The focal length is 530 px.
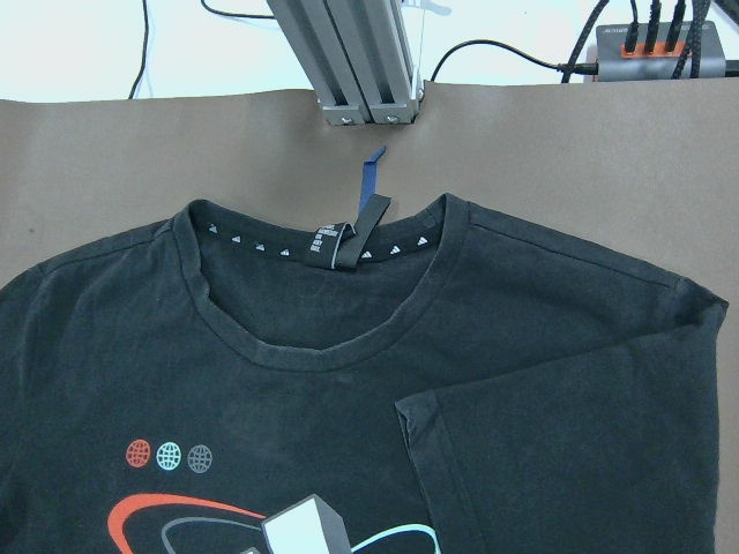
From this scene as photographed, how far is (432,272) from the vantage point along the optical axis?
1.134 ft

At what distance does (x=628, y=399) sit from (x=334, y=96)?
0.862ft

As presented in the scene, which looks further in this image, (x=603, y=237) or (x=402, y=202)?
(x=402, y=202)

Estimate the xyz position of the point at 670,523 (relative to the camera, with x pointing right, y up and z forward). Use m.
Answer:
(0.157, -0.130, 0.278)

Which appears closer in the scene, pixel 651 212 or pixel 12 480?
pixel 651 212

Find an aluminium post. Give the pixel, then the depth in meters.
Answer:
(359, 69), 0.326 meters

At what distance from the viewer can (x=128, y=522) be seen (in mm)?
349

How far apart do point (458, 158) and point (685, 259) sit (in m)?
0.154

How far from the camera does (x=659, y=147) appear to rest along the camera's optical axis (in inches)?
13.42

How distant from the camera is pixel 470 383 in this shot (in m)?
0.325

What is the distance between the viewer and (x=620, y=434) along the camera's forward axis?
0.976 feet

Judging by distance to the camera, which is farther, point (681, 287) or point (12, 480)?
point (12, 480)

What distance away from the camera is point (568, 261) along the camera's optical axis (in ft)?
1.070

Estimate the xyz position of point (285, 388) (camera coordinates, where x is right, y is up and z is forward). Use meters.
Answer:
(-0.056, -0.074, 0.350)

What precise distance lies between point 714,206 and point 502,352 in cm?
15.7

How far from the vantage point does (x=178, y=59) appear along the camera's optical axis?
57.9cm

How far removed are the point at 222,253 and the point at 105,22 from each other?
16.16 inches

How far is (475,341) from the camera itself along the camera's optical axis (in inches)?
13.10
